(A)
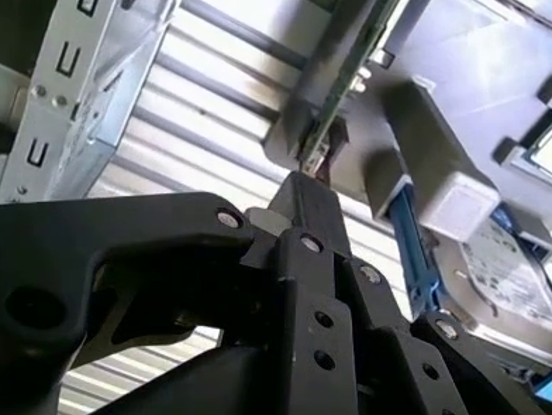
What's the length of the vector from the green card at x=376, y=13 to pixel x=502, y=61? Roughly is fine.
10cm
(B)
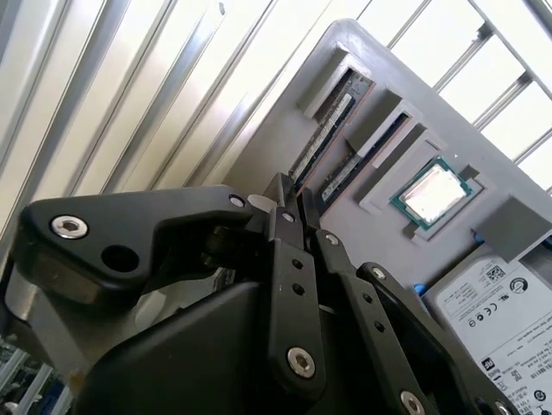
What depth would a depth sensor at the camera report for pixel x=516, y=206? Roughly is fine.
22cm
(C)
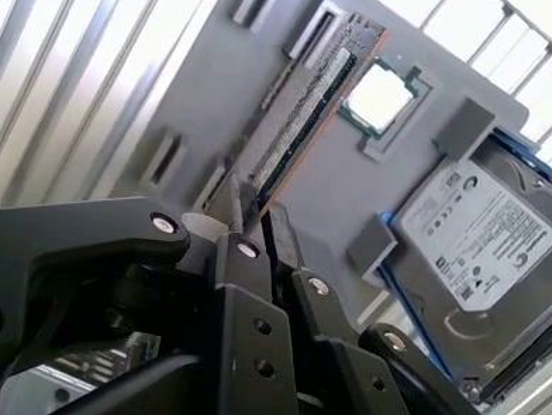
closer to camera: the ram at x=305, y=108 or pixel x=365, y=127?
The ram at x=305, y=108
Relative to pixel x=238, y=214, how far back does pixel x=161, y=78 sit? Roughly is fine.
20cm
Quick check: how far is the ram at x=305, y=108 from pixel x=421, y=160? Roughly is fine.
25cm
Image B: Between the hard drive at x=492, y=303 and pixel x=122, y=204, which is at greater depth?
The hard drive at x=492, y=303
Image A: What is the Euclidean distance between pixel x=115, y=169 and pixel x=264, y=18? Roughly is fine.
15cm
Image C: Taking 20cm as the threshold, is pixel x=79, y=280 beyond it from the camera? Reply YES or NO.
NO
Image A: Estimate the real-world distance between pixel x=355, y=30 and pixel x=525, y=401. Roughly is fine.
27cm
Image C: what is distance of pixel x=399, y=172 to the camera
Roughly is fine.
38cm
